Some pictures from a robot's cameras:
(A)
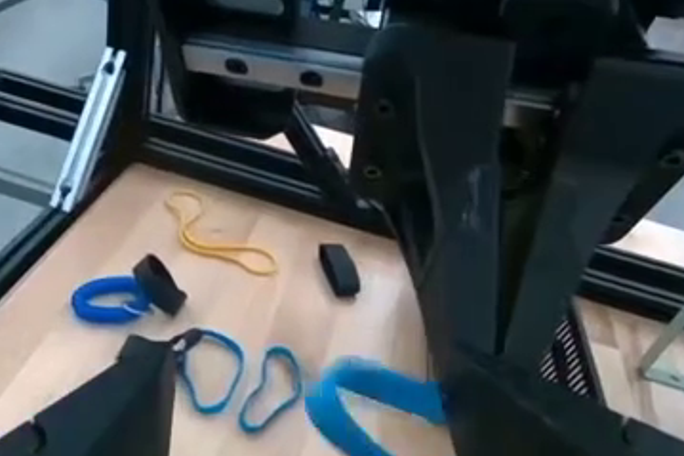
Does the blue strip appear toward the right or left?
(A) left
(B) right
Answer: (A)
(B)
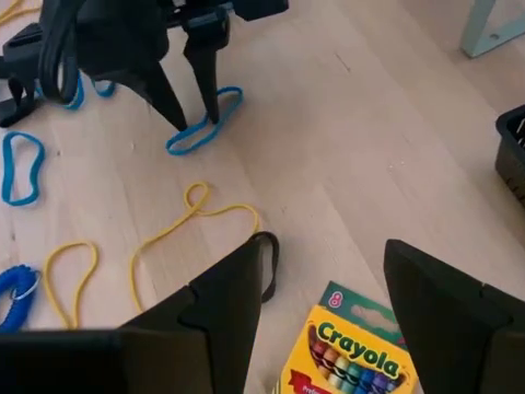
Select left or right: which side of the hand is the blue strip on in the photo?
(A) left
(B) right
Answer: (A)
